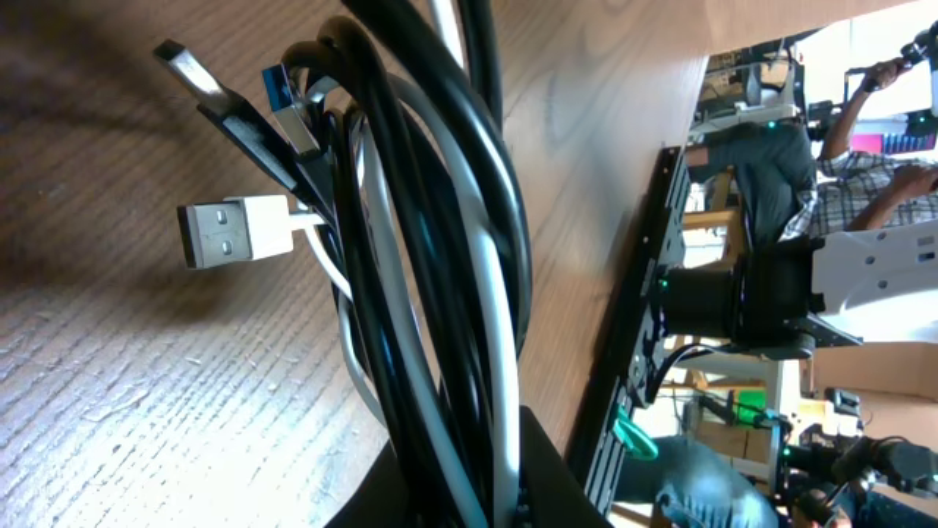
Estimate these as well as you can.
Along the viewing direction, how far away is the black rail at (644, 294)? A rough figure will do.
about 43 cm
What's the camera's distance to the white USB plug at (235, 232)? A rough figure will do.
about 12 cm
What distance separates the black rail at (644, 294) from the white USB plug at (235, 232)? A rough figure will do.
about 38 cm
